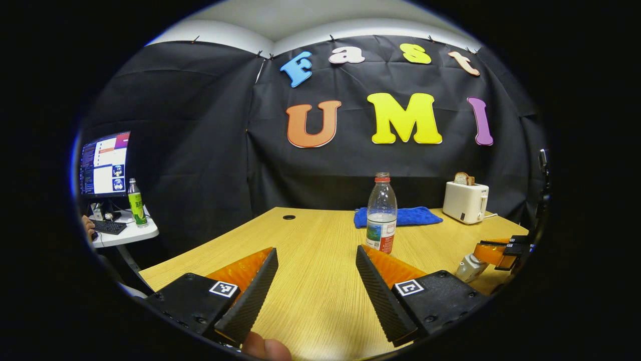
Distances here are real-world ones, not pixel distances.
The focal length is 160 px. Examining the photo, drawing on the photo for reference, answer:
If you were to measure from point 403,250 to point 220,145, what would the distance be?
0.953 meters

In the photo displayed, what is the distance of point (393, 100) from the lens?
2.076 ft

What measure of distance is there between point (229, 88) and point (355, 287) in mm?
1195

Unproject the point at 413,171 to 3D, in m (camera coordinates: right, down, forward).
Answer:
(0.434, -0.068, 0.651)

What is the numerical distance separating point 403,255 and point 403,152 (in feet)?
1.782

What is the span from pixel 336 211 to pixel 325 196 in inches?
3.99

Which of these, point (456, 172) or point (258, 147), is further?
point (258, 147)

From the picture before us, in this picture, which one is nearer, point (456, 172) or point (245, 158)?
point (456, 172)

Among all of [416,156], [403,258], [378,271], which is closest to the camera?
[378,271]

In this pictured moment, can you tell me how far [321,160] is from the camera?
29.42 inches

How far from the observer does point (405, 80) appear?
60.0 centimetres

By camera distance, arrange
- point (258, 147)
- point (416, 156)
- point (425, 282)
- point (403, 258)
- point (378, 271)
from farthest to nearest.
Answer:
point (258, 147) > point (416, 156) > point (403, 258) > point (378, 271) > point (425, 282)

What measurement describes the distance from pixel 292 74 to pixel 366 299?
47.54 inches

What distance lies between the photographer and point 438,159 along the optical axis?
2.014 ft

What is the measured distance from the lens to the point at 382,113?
65.6 centimetres

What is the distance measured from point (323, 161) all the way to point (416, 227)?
514mm

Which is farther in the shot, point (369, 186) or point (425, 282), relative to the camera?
point (369, 186)

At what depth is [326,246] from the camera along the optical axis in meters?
0.378

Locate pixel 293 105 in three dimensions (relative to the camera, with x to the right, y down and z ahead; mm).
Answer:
(-143, -495, 773)

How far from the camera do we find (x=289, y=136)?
0.781 m

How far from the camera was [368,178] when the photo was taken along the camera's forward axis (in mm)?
707

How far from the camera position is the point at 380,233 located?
282 mm

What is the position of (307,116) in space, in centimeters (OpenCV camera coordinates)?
(-6.5, -40.0, 75.4)
